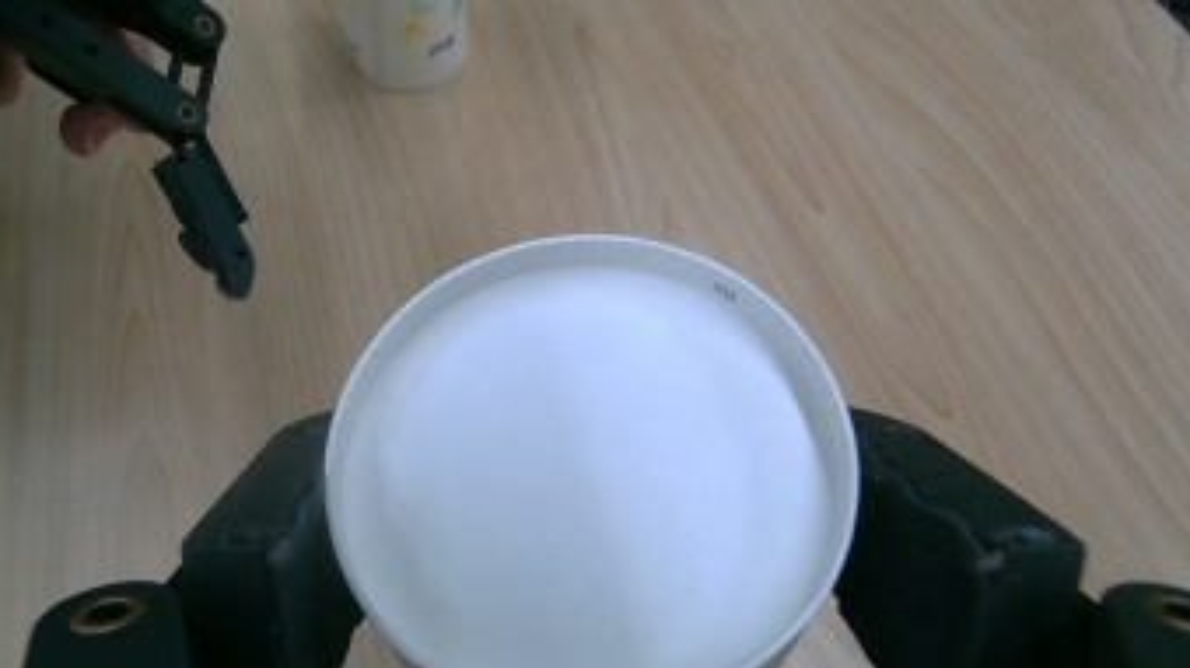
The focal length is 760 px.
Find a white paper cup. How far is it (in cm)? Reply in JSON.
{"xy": [589, 449], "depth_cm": 8.2}
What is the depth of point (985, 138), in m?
0.315
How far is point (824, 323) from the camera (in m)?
0.284
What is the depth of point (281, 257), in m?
0.320
